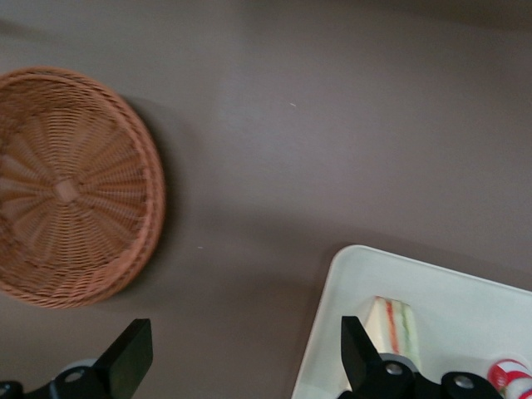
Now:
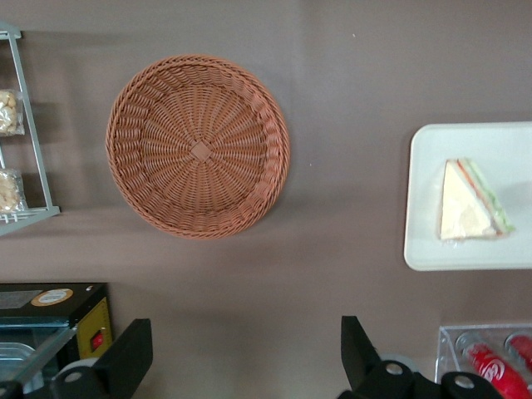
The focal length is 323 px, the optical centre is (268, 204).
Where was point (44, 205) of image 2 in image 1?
out of view
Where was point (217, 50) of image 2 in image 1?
[122, 75]
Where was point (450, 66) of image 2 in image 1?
[408, 179]
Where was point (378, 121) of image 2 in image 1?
[298, 220]
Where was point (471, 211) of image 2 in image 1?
hidden
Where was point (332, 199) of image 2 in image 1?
[216, 300]
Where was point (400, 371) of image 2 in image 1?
on the gripper
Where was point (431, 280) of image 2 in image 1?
out of view
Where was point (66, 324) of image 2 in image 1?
out of view
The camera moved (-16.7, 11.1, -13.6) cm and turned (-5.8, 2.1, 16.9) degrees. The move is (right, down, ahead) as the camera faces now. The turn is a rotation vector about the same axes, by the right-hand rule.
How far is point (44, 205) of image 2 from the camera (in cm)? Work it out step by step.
In image 1: out of view, so can't triangulate
Depth ≈ 59.1 cm
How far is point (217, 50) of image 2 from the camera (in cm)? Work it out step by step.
In image 1: (122, 75)
Lens distortion: small
With the camera's turn undone = (122, 75) rotated by (5.8, -2.1, -16.9) degrees = (63, 87)
Parallax in x = 63 − 217 = -154 px
Pixels from centre = 63 − 268 = -205 px
Depth = (focal length × move right − pixels from centre × move ahead) / parallax = (323 × (-16.7) − (-205) × (-13.6)) / (-154) = (-5394.1 − 2788) / (-154) = -8182.1 / (-154) = 53.1 cm
